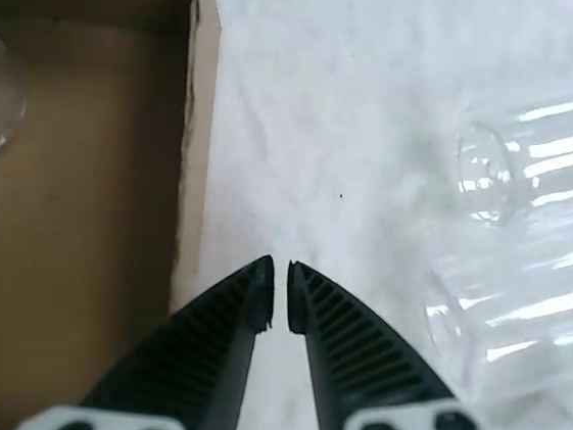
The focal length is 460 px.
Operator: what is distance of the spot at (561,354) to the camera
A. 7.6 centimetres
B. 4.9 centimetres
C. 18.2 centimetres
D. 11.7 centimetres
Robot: C
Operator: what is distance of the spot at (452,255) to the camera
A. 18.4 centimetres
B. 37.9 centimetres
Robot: A
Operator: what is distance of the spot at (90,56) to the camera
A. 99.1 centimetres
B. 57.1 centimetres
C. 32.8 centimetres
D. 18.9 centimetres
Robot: D
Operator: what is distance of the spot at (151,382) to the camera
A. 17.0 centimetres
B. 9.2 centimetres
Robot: B
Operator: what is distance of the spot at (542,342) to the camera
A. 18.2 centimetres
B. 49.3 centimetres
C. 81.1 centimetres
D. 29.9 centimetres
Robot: A
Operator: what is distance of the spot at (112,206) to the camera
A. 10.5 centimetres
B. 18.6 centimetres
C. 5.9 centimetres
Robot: B
